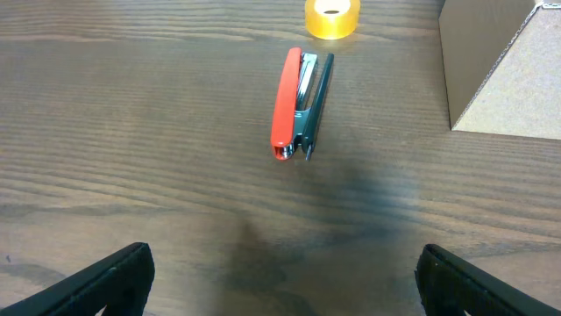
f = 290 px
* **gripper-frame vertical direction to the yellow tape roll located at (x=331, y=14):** Up
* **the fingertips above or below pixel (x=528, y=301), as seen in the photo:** Above
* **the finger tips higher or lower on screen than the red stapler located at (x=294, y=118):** Lower
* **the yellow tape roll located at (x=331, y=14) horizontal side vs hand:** Right
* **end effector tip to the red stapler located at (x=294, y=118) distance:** 12.7 cm
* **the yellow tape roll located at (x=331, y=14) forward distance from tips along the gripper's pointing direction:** 21.6 cm
